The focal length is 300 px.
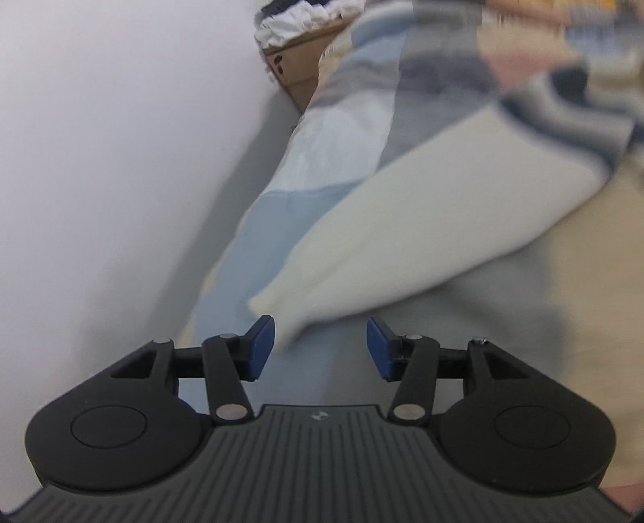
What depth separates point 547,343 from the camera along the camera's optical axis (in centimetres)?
16.4

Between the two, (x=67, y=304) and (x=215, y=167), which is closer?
(x=67, y=304)

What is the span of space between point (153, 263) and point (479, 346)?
0.74 m

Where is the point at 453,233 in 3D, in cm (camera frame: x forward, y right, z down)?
(24.6, 11.5, -1.7)

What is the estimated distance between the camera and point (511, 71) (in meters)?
0.37

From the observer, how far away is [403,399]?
2.58 inches

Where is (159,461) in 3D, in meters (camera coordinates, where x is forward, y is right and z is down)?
(0.041, -0.031, 0.039)

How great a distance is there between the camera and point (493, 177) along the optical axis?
0.27 m

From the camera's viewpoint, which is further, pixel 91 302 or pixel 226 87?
pixel 226 87

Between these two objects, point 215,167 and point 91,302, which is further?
point 215,167

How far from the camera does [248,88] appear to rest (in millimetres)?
888

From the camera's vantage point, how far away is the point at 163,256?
0.69 metres

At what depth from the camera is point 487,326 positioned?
194mm

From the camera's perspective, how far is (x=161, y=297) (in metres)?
0.69

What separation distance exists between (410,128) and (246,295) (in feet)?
0.95

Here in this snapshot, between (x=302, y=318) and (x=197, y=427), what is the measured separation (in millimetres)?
197

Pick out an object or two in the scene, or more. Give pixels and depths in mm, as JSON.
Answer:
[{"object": "wall", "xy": [120, 160], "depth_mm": 551}, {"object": "cardboard box", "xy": [300, 66], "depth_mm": 932}]

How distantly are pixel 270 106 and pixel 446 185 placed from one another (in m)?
0.91
